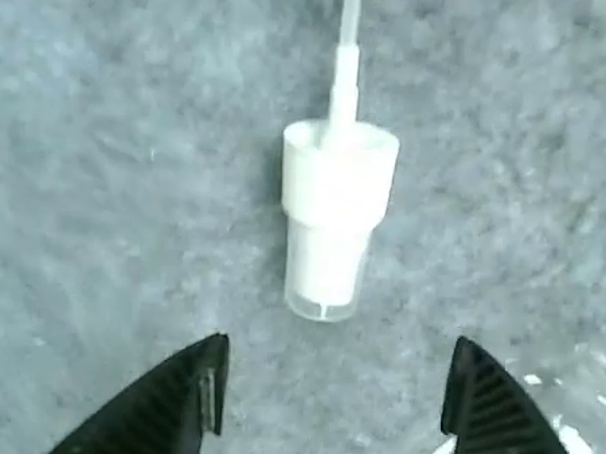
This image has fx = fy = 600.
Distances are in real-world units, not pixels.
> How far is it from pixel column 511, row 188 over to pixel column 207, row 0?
approx. 77 millimeters
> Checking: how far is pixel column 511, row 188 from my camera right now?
approx. 138 millimeters
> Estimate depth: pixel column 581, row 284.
approx. 149 millimeters
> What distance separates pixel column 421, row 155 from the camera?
approx. 135 millimeters
